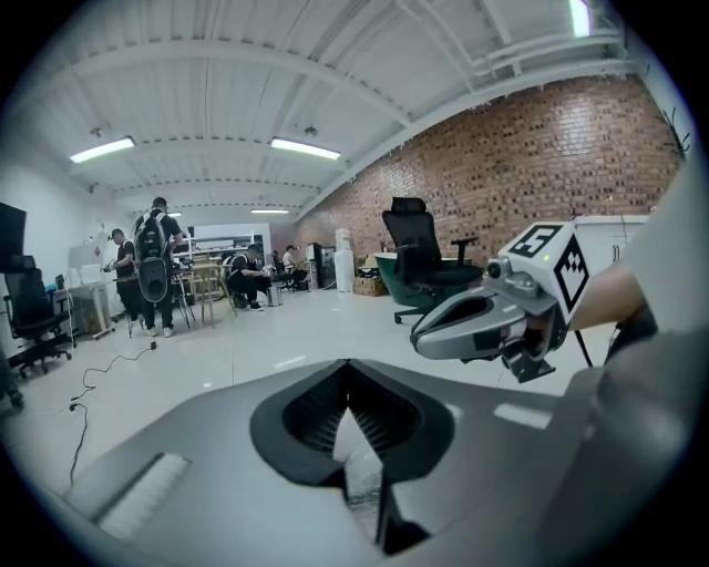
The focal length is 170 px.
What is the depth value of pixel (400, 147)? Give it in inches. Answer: 89.3in.
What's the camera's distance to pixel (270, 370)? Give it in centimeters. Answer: 83.3cm.
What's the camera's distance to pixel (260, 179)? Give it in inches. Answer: 137.7in.
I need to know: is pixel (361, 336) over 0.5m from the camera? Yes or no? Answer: Yes.
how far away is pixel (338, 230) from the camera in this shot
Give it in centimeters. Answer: 332.7cm.
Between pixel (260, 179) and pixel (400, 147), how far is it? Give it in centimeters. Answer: 329.6cm.
